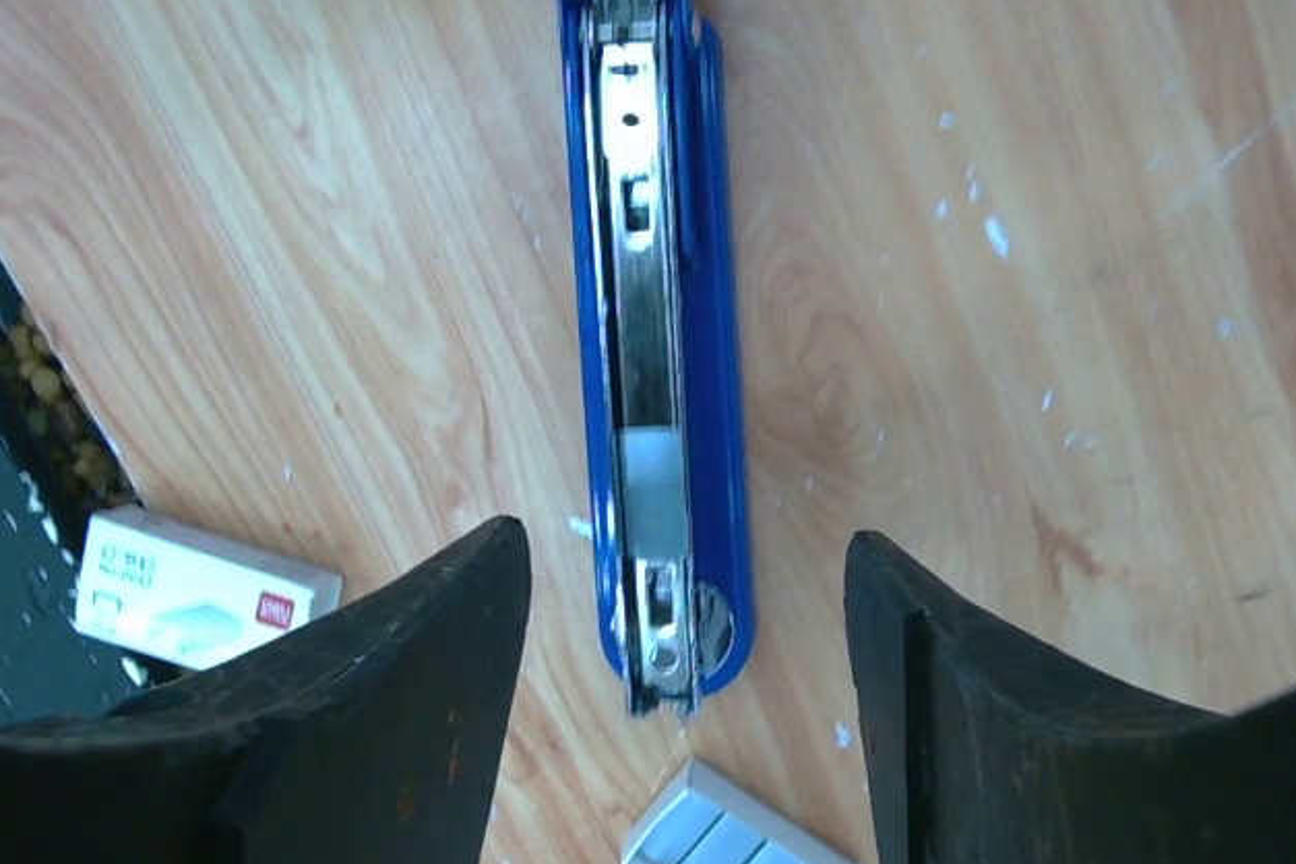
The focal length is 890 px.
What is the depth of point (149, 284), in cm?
20.2
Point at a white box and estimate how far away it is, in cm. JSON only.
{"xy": [189, 596], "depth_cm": 20.3}
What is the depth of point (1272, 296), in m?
0.189
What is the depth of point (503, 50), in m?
0.185
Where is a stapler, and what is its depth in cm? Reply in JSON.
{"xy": [652, 213], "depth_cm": 16.6}
